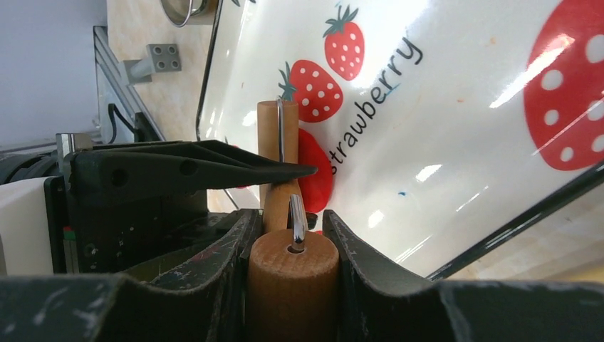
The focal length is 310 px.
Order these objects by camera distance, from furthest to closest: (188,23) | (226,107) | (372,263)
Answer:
(226,107)
(188,23)
(372,263)

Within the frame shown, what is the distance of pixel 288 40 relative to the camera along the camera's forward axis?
229 millimetres

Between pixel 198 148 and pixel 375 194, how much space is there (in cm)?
12.0

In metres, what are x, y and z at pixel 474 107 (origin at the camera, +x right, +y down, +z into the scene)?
(0.087, -0.033, 0.153)

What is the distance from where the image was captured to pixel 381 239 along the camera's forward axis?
0.220m

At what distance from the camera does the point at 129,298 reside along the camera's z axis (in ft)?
0.110

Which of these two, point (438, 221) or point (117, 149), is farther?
point (438, 221)

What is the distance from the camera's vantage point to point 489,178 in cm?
15.7

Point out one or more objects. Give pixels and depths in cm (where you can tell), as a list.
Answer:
- roller [278, 142]: 19.7 cm
- metal ring cutter [187, 7]

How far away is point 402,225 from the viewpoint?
20.4cm

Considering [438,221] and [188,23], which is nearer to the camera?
[438,221]

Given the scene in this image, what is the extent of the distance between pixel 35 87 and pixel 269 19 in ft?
1.991

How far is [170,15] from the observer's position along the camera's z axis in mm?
284

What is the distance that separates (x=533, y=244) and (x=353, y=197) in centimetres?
11.0

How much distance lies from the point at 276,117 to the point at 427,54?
0.302 ft

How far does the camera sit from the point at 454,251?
18.2 cm

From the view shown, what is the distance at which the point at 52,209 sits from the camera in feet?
0.416

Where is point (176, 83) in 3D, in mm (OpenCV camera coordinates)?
(-160, -115, 390)
